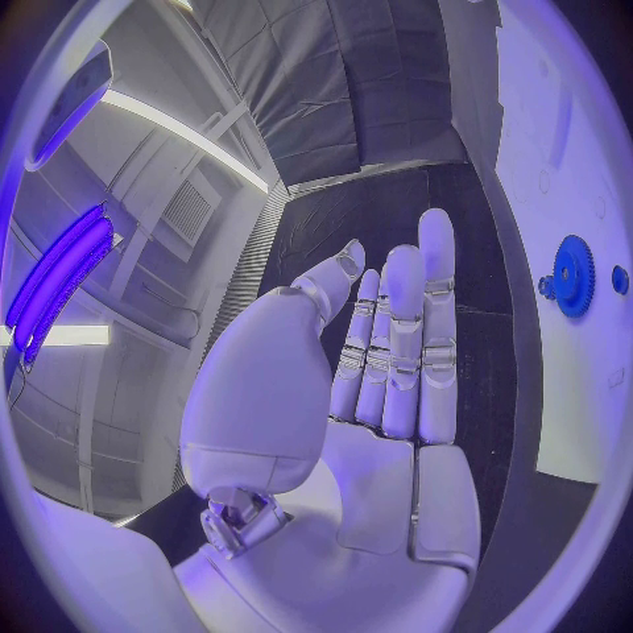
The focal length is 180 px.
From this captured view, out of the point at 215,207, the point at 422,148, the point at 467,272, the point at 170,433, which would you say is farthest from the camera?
the point at 215,207

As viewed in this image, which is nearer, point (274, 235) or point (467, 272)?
point (467, 272)

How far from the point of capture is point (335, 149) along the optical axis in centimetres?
100.2

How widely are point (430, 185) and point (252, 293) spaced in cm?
124.0

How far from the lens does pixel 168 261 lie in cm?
127.7

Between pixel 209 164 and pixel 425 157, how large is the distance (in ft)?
6.635

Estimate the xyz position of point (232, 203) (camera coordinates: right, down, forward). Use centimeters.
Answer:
(-94.9, -100.5, 167.2)

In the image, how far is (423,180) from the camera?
83.2 centimetres

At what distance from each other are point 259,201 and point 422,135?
1.695 m

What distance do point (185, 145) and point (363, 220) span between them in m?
1.713

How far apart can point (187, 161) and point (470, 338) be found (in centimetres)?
225.6

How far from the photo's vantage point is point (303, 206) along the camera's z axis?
1.247 m

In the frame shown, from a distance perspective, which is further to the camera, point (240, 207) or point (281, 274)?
point (240, 207)

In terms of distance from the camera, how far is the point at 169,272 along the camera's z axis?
1290 millimetres

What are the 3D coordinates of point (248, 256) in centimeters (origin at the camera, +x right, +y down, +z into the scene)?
(-57.6, -40.3, 135.4)

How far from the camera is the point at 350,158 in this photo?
1024mm

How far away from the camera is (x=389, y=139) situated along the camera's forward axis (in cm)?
85.5

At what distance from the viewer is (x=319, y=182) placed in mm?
1284

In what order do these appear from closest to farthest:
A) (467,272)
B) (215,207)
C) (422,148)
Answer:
(467,272) < (422,148) < (215,207)

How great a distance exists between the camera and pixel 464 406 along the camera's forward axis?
0.487 meters

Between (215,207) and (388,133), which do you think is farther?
(215,207)

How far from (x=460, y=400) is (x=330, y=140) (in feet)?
4.388

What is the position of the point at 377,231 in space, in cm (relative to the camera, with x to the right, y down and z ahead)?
(30.3, -36.2, 86.1)
